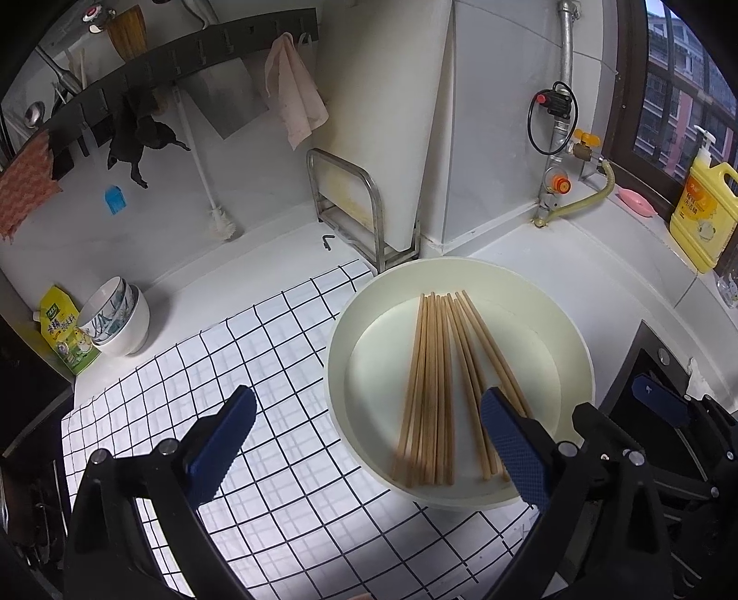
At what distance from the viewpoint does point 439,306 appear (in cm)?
36.6

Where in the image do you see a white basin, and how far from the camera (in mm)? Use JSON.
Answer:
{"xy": [568, 326], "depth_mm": 276}

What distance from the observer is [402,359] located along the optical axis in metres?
0.327

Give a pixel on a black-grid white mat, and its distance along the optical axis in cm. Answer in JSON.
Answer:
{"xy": [258, 369], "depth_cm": 35.5}

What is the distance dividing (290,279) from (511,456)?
1.434 feet

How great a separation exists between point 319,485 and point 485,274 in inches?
12.86

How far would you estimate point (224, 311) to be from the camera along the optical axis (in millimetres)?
430

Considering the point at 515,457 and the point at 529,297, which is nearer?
the point at 515,457

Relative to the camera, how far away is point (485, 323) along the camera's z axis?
0.348m

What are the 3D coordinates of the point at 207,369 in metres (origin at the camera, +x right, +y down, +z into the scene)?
(-0.232, 0.086, 0.355)

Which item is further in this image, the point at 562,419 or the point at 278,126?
the point at 278,126

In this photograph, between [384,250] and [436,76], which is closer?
[436,76]

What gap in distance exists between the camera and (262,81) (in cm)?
29.9

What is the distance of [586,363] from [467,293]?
0.189m

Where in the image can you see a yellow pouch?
[65, 333]

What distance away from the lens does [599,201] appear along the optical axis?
0.386 metres

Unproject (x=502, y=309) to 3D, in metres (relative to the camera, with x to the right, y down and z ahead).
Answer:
(0.185, -0.001, 0.360)

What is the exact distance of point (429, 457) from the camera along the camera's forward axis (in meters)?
0.248

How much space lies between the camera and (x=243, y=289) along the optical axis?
1.502ft

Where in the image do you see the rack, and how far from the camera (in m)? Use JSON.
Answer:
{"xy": [364, 207], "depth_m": 0.397}

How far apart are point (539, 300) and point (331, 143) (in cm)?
38.5
